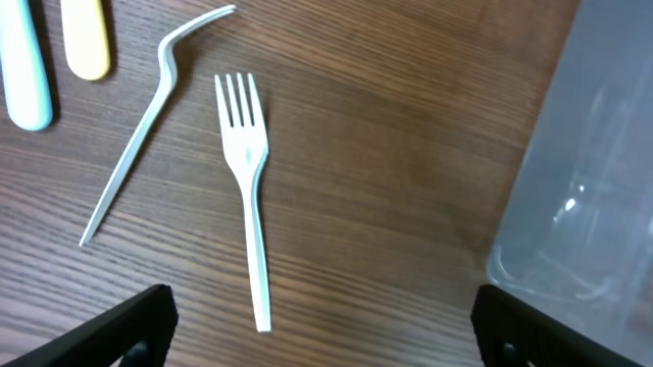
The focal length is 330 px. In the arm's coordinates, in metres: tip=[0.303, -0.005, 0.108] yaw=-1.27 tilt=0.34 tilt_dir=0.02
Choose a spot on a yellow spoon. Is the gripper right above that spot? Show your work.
Yellow spoon: pixel (83, 15)
Where the gripper would land: (307, 211)
Offset right in the image: about -0.123 m
Offset up in the image: about 0.112 m
Image right, in the arm's axes = (cos(yaw), sin(yaw)) = (cos(-1.27), sin(-1.27)) = (0.296, -0.955)
Image up, in the arm's axes = (-sin(yaw), cos(yaw)) = (0.955, 0.296)
Move = offset right * image right + offset up * image up = -0.123 * (0.296, -0.955) + 0.112 * (0.955, 0.296) = (0.071, 0.151) m
Target = tip + move = (0.303, -0.005) + (0.071, 0.151) = (0.374, 0.146) m
Length of the move = sqrt(0.071^2 + 0.151^2) = 0.167 m
Lined up (within 0.02 m)? 0.167 >= 0.02, so no
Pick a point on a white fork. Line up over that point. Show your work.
White fork: pixel (243, 132)
Where the gripper would land: (307, 211)
Offset right in the image: about -0.039 m
Offset up in the image: about 0.050 m
Image right, in the arm's axes = (cos(yaw), sin(yaw)) = (cos(-1.27), sin(-1.27)) = (0.296, -0.955)
Image up, in the arm's axes = (-sin(yaw), cos(yaw)) = (0.955, 0.296)
Move = offset right * image right + offset up * image up = -0.039 * (0.296, -0.955) + 0.050 * (0.955, 0.296) = (0.036, 0.052) m
Target = tip + move = (0.303, -0.005) + (0.036, 0.052) = (0.339, 0.047) m
Length of the move = sqrt(0.036^2 + 0.052^2) = 0.063 m
Lined up before moving (within 0.02 m)? 0.063 >= 0.02, so no
